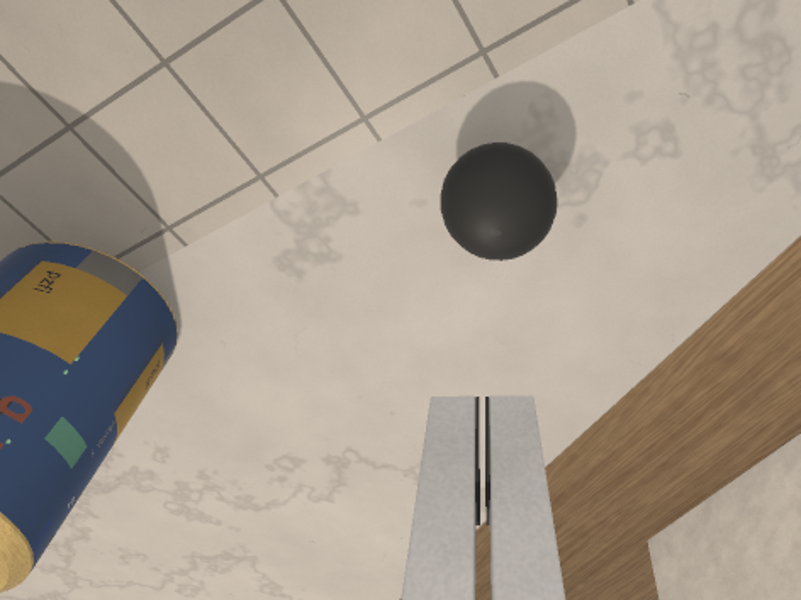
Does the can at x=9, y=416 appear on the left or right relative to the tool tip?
Left
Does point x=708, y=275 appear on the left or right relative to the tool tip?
Right
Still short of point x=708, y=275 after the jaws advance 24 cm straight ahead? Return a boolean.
False
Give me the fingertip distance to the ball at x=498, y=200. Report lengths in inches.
3.7 in
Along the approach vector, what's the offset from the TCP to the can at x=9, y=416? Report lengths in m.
0.058 m
